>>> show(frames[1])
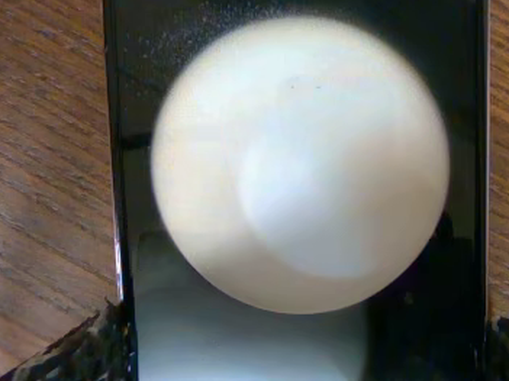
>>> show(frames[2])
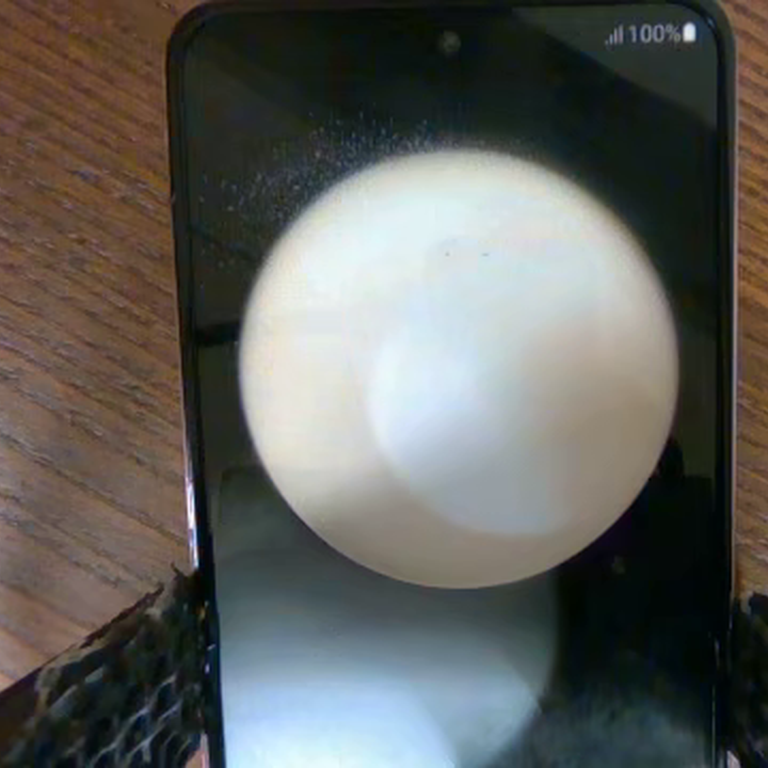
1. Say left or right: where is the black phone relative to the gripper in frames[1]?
right
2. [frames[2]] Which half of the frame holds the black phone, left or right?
right
